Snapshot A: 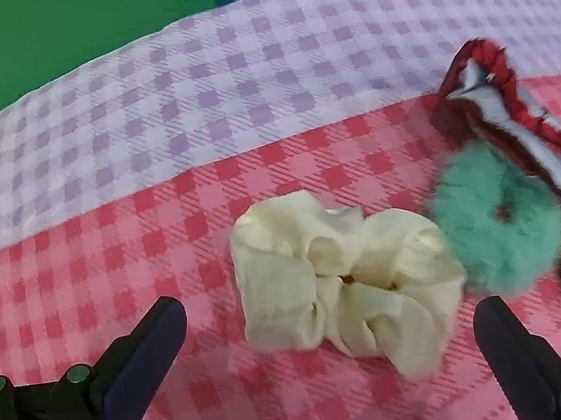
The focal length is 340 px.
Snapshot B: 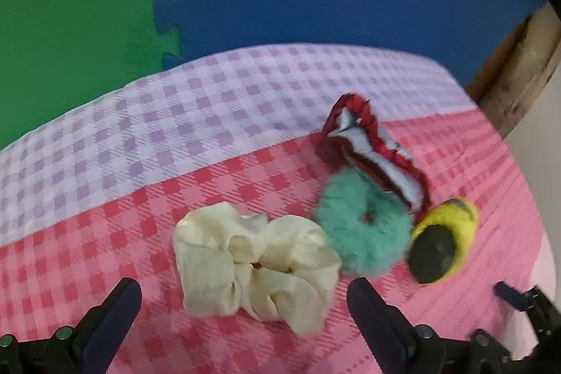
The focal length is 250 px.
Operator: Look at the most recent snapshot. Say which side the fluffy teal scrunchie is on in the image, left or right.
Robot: right
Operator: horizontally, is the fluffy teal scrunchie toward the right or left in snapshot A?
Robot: right
